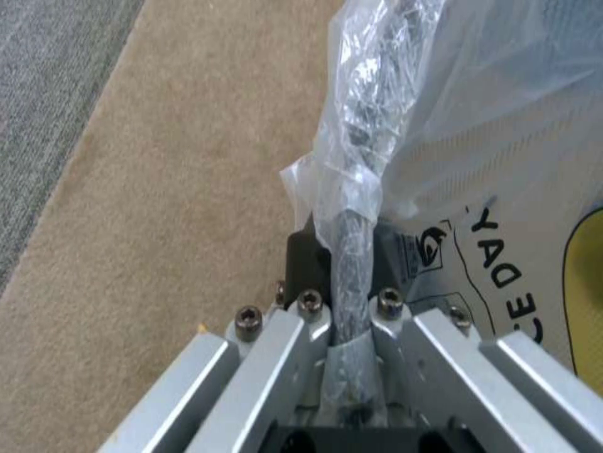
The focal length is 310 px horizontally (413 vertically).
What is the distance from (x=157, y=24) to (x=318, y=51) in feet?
0.818

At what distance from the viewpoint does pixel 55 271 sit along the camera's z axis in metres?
0.344

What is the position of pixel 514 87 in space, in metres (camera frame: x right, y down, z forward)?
(0.130, -0.065, 0.188)

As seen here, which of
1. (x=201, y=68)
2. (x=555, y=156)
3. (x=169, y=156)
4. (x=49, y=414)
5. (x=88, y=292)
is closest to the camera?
(x=555, y=156)

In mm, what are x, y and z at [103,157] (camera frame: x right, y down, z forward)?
(-256, -68, 392)

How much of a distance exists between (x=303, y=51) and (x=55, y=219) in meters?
0.377

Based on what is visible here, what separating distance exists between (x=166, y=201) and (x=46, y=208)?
139 millimetres

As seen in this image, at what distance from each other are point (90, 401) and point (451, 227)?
1.205 ft

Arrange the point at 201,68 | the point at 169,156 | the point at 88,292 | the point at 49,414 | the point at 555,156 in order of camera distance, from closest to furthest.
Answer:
the point at 555,156
the point at 49,414
the point at 88,292
the point at 169,156
the point at 201,68

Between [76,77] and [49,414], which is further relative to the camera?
[76,77]

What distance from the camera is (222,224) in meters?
0.385

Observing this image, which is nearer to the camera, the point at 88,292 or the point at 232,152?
the point at 88,292

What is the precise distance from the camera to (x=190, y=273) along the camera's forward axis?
0.362m

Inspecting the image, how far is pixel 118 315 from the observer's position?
1.109ft

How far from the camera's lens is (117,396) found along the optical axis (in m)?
0.315

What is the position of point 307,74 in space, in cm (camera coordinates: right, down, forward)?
(0.7, -17.6, 46.9)

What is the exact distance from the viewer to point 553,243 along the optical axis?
207mm

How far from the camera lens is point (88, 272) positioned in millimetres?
348

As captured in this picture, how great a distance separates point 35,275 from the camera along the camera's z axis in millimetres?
341

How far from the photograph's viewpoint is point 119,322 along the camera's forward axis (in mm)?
336

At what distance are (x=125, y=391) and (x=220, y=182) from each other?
0.677 feet

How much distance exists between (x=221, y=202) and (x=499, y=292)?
1.003ft

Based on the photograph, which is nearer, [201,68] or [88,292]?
[88,292]
